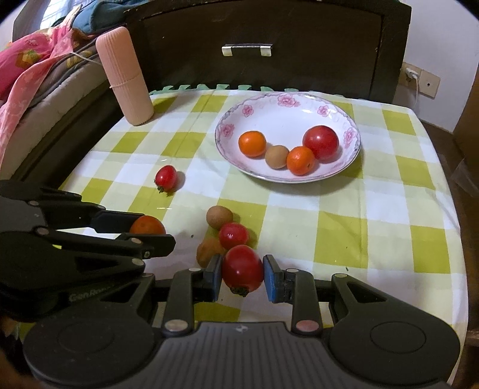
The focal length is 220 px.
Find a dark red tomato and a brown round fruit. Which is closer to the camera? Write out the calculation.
Dark red tomato: at (242, 266), depth ≈ 13.3 cm
Brown round fruit: at (277, 154), depth ≈ 24.4 cm
Depths: 13.3 < 24.4
Answer: dark red tomato
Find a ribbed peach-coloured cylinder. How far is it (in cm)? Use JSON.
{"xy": [115, 49], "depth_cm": 23.6}
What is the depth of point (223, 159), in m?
0.291
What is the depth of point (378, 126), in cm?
29.0
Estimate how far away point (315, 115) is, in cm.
30.1
